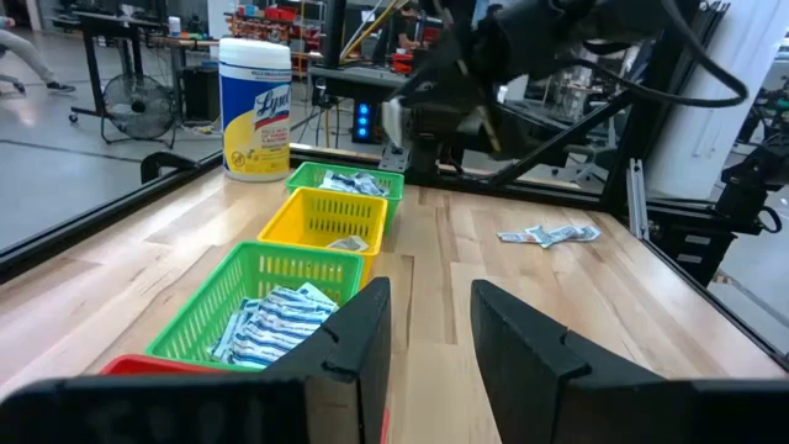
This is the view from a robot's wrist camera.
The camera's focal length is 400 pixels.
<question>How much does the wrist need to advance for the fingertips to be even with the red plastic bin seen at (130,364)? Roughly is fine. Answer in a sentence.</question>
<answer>Counting only the direction the gripper points, the red plastic bin seen at (130,364) is ahead of the jaw tips by 9 centimetres.</answer>
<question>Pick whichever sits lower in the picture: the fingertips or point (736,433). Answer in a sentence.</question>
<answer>Point (736,433) is lower in the picture.</answer>
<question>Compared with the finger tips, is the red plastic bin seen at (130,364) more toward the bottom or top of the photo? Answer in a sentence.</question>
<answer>The red plastic bin seen at (130,364) is closer to the bottom edge than the finger tips.</answer>
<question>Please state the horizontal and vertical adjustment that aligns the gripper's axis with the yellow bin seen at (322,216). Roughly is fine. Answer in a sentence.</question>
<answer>To center the yellow bin seen at (322,216) on the tool axis, the gripper moves 11 centimetres to the left and 11 centimetres down.</answer>
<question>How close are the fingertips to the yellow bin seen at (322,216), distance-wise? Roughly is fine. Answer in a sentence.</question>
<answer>Measured from the fingertips, the yellow bin seen at (322,216) is 42 centimetres away.</answer>
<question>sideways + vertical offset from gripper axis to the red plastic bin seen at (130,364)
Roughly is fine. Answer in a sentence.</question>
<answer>The alignment correction needed for the red plastic bin seen at (130,364) in the gripper frame is 16 centimetres to the left and 10 centimetres down.</answer>
